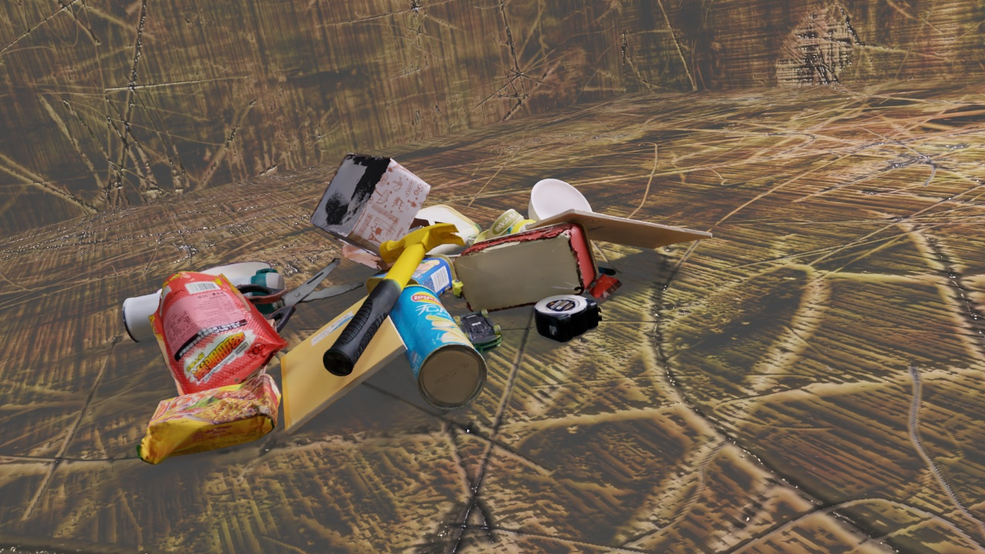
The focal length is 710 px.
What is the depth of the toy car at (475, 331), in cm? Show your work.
Edge pixels: (468, 313), (495, 347)
Actual span across the line of sight ≈ 4.9 cm
Apparent span = √((495 - 468)² + (347 - 313)²) = 43 px
Distance = focal length × actual span / apparent span = 710 × 4.9 / 43 = 80.9 cm
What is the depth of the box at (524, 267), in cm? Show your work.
Edge pixels: (456, 276), (588, 246)
Actual span across the line of sight ≈ 17.0 cm
Apparent span = √((588 - 456)² + (276 - 246)²) = 135 px
Distance = focal length × actual span / apparent span = 710 × 17.0 / 135 = 89.4 cm
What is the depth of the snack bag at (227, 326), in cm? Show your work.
Edge pixels: (162, 284), (245, 379)
Actual span across the line of sight ≈ 15.3 cm
Apparent span = √((245 - 162)² + (379 - 284)²) = 126 px
Distance = focal length × actual span / apparent span = 710 × 15.3 / 126 = 86.2 cm
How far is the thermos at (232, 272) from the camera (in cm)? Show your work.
Edge pixels: (122, 318), (285, 281)
Actual span across the line of sight ≈ 24.9 cm
Apparent span = √((285 - 122)² + (318 - 281)²) = 167 px
Distance = focal length × actual span / apparent span = 710 × 24.9 / 167 = 105.9 cm
